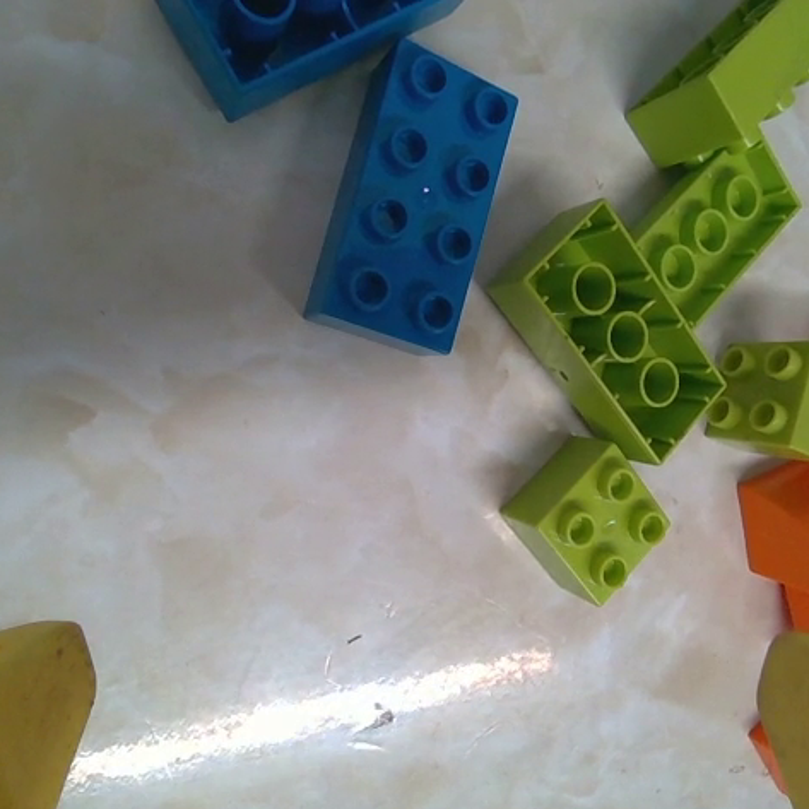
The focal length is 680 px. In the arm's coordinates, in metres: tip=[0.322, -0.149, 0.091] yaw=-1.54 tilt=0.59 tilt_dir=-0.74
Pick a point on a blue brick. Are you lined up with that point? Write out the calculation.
Blue brick: pixel (416, 197)
Spot straight below the gripper: (292, 543)
Offset right in the picture ≈ 0.023 m
Offset up in the picture ≈ 0.080 m
Picture right, in the arm's axes = (cos(yaw), sin(yaw)) = (cos(-1.54), sin(-1.54)) = (0.031, -1.000)
Picture up, in the arm's axes = (-sin(yaw), cos(yaw)) = (1.000, 0.031)
Move = offset right * picture right + offset up * picture up = 0.023 * (0.031, -1.000) + 0.080 * (1.000, 0.031) = (0.081, -0.021) m
Target = tip + move = (0.322, -0.149) + (0.081, -0.021) = (0.403, -0.170) m
Length of the move = sqrt(0.081^2 + (-0.021)^2) = 0.084 m
Lined up (within 0.02 m)? 0.084 >= 0.02, so no
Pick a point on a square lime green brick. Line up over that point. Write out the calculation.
Square lime green brick: pixel (784, 402)
Spot straight below the gripper: (292, 543)
Offset right in the picture ≈ 0.132 m
Offset up in the picture ≈ 0.034 m
Picture right, in the arm's axes = (cos(yaw), sin(yaw)) = (cos(-1.54), sin(-1.54)) = (0.031, -1.000)
Picture up, in the arm's axes = (-sin(yaw), cos(yaw)) = (1.000, 0.031)
Move = offset right * picture right + offset up * picture up = 0.132 * (0.031, -1.000) + 0.034 * (1.000, 0.031) = (0.038, -0.131) m
Target = tip + move = (0.322, -0.149) + (0.038, -0.131) = (0.360, -0.280) m
Length of the move = sqrt(0.038^2 + (-0.131)^2) = 0.136 m
Lined up already (within 0.02 m)? 0.136 >= 0.02, so no
